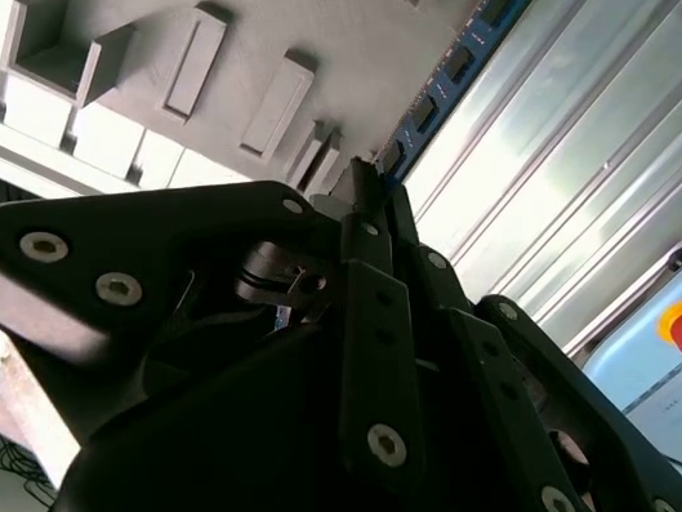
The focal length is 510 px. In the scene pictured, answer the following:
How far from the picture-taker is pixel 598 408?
0.104 metres

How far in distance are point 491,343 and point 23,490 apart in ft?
6.803

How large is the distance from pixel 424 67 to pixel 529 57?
5.4 centimetres

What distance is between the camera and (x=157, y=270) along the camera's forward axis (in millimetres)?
81

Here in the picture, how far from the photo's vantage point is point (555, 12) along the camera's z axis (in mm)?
245

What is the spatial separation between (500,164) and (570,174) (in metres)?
0.042

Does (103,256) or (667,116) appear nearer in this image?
(103,256)

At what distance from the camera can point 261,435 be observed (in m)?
0.068

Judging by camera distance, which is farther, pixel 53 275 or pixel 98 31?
pixel 98 31

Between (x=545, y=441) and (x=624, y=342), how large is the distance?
284mm

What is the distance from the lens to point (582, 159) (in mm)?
289

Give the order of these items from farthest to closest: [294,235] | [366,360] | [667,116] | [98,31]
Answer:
[667,116] > [98,31] > [294,235] > [366,360]

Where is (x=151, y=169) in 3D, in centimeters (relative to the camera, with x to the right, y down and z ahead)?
(-11.1, -5.1, 29.6)

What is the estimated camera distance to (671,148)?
285 millimetres

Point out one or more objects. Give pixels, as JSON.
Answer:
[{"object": "ram", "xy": [464, 54]}]

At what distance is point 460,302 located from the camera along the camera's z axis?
12.0 cm

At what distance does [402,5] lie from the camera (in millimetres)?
239

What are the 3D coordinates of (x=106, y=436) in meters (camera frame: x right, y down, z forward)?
(-0.027, 0.021, 0.059)
